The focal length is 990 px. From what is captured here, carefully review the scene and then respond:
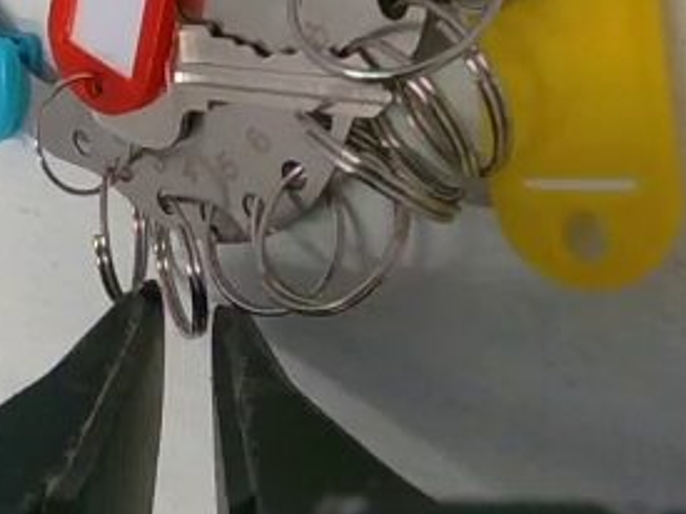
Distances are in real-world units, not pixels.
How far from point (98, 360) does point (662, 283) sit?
0.07 m

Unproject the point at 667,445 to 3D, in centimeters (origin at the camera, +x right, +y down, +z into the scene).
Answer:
(3.9, 2.3, 12.6)

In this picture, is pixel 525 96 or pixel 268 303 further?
pixel 268 303

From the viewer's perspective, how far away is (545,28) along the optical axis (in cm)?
10.6

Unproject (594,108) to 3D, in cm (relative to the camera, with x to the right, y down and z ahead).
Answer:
(2.7, -1.6, 10.8)

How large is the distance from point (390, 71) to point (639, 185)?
29 millimetres

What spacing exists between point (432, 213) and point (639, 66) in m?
0.03

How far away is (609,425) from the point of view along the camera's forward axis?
129 mm

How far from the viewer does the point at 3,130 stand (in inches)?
6.55

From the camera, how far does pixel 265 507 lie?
7.4 cm

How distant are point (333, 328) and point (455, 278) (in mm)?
24

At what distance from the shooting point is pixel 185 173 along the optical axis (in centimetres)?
13.3

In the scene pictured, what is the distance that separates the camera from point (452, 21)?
10.7 cm

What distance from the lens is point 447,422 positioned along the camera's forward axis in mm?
144

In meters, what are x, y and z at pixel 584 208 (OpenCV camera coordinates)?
(0.027, -0.006, 0.114)

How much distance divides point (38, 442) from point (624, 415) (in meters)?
0.07

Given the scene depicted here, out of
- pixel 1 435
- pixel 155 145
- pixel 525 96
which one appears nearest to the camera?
pixel 1 435

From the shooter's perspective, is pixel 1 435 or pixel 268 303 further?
pixel 268 303

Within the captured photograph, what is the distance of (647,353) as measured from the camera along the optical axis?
4.80 inches

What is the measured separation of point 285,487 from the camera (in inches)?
3.13

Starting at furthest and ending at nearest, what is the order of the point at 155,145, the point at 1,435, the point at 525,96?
1. the point at 155,145
2. the point at 525,96
3. the point at 1,435
